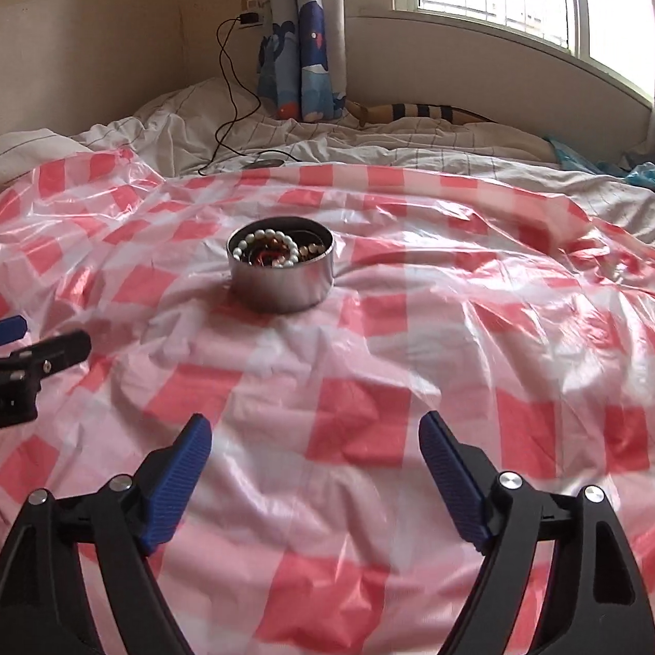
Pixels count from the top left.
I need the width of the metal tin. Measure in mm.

Probably around 89 mm.

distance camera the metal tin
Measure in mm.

264 mm or so.

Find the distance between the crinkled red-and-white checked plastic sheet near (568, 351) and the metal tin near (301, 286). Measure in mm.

Just about 230 mm.

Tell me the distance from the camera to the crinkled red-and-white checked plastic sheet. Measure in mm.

Somewhere near 194 mm.

